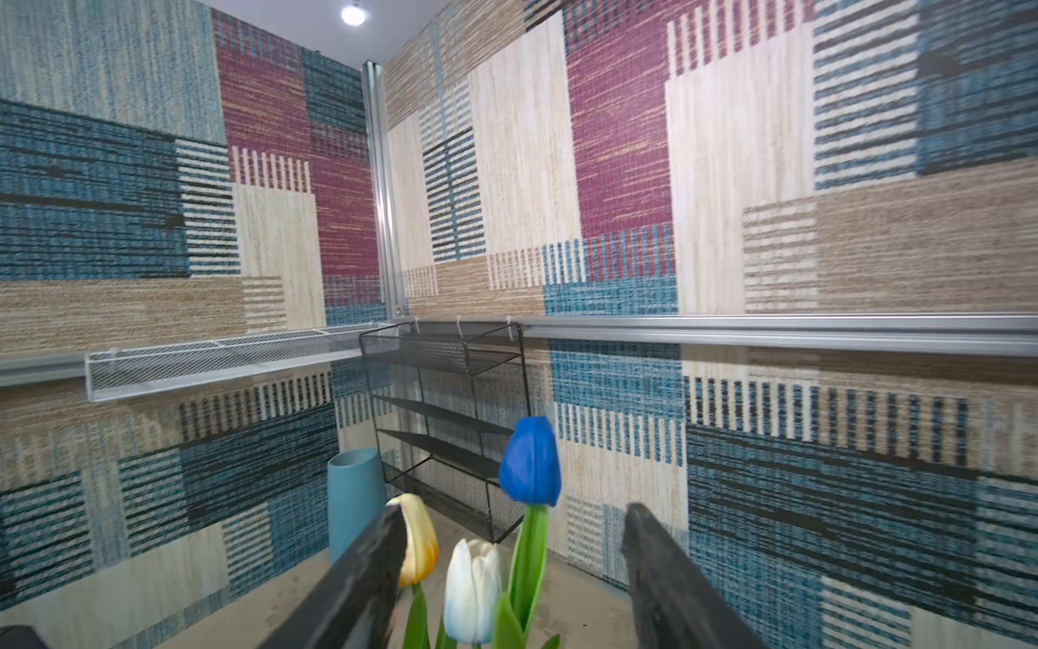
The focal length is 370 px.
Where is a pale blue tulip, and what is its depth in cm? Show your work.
Location: (473, 573)
Endpoints: (445, 589), (501, 594)
Size in the image = √((501 - 445)² + (594 - 589)²) = 56 px
True size ≈ 2.8 cm
Distance = focal length × true size / size in the image = 370 × 2.8 / 56 = 18.5 cm
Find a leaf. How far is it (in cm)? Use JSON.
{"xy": [416, 625], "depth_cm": 19.5}
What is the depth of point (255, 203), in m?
0.679
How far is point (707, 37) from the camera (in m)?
0.412
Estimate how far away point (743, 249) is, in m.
0.423
